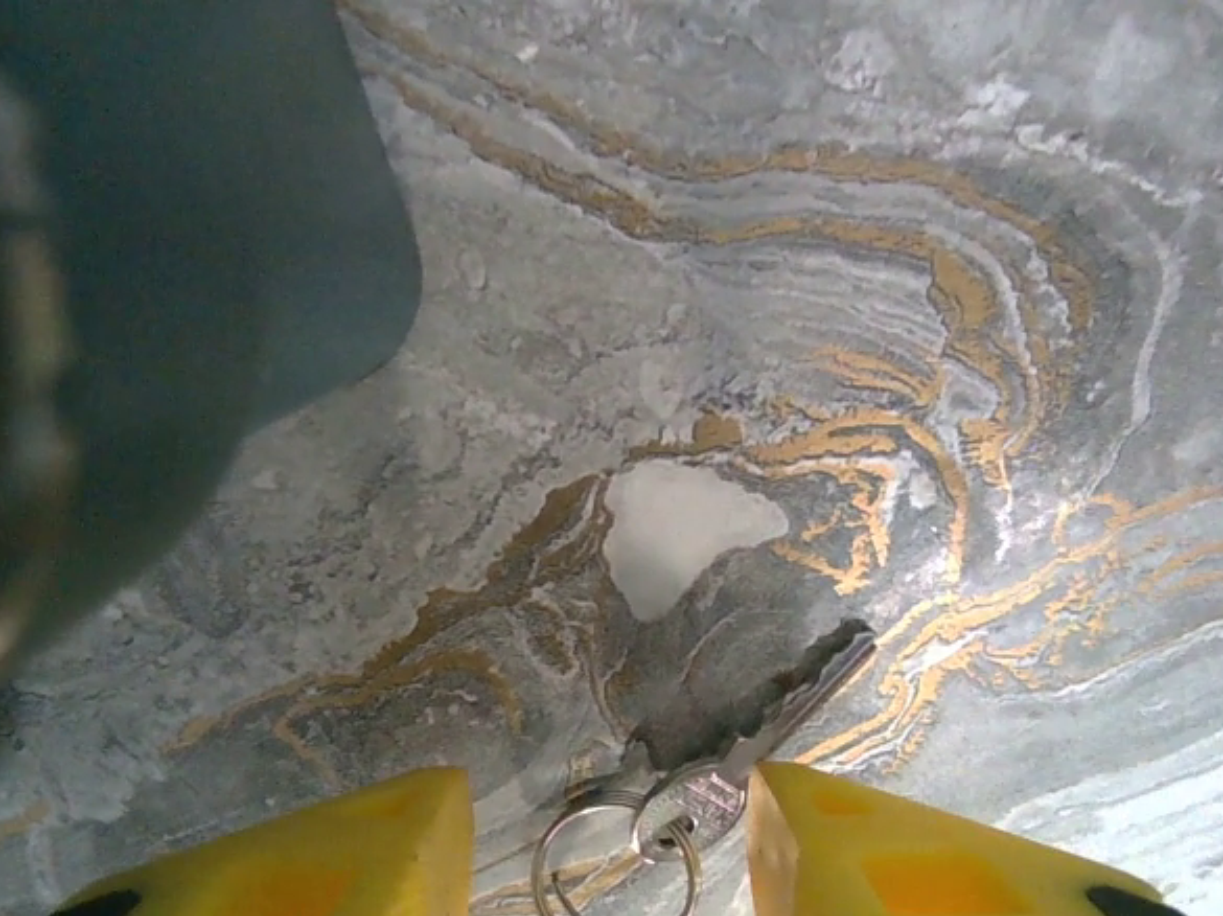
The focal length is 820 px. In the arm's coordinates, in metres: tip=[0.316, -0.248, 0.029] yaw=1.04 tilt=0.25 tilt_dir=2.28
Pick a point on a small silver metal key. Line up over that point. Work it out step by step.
Small silver metal key: pixel (785, 714)
Where the gripper would land: (590, 749)
Error right in the picture ~ 0.025 m
Error up in the picture ~ 0.004 m
Picture right, in the arm's axes = (cos(yaw), sin(yaw)) = (cos(1.04), sin(1.04)) = (0.506, 0.862)
Picture up, in the arm's axes = (-sin(yaw), cos(yaw)) = (-0.862, 0.506)
Move = error right * picture right + error up * picture up = 0.025 * (0.506, 0.862) + 0.004 * (-0.862, 0.506) = (0.009, 0.024) m
New position = tip + move = (0.316, -0.248) + (0.009, 0.024) = (0.325, -0.224) m
Length of the move = sqrt(0.009**2 + 0.024**2) = 0.026 m
Lined up before the move (within 0.02 m)? 0.026 >= 0.02, so no
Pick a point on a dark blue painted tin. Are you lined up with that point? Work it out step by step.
Dark blue painted tin: pixel (128, 314)
Where the gripper would land: (590, 749)
Error right in the picture ~ -0.050 m
Error up in the picture ~ 0.055 m
Picture right, in the arm's axes = (cos(yaw), sin(yaw)) = (cos(1.04), sin(1.04)) = (0.506, 0.862)
Picture up, in the arm's axes = (-sin(yaw), cos(yaw)) = (-0.862, 0.506)
Move = error right * picture right + error up * picture up = -0.050 * (0.506, 0.862) + 0.055 * (-0.862, 0.506) = (-0.073, -0.015) m
New position = tip + move = (0.316, -0.248) + (-0.073, -0.015) = (0.243, -0.263) m
Length of the move = sqrt((-0.073)**2 + (-0.015)**2) = 0.075 m
Lined up (within 0.02 m)? 0.075 >= 0.02, so no
